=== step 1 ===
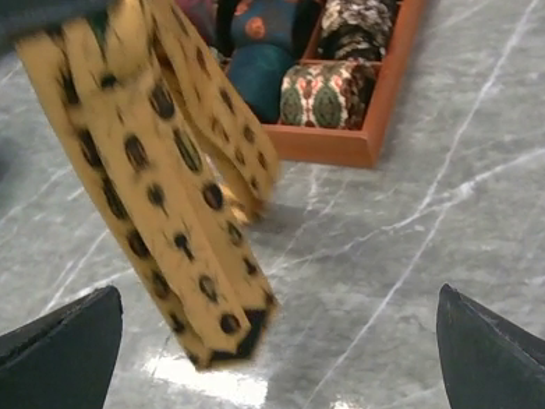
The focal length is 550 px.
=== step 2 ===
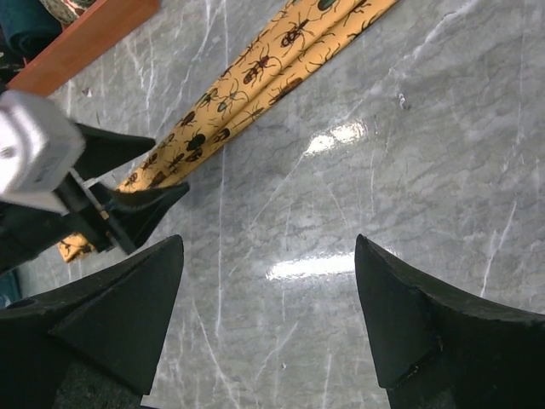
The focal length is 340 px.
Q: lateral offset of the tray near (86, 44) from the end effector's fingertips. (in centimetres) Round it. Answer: left by 20
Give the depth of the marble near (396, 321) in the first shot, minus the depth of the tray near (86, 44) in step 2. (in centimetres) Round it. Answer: 9
